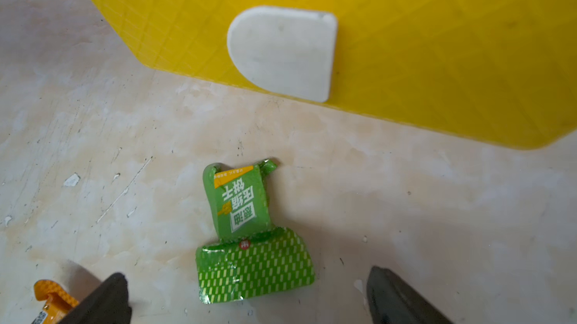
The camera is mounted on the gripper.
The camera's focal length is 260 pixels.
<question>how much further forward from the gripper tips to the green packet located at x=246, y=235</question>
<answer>50 millimeters ahead.</answer>
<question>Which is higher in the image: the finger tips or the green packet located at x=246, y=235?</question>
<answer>The green packet located at x=246, y=235 is higher in the image.</answer>
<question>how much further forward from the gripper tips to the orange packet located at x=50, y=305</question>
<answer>32 millimeters ahead.</answer>
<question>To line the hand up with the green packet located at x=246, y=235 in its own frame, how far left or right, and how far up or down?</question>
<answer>Move the gripper 3 millimeters left and 29 millimeters down.</answer>
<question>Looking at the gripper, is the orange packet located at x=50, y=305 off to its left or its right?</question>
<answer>Left for the orange packet located at x=50, y=305.</answer>
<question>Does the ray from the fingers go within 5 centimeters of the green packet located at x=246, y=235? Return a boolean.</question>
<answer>True</answer>
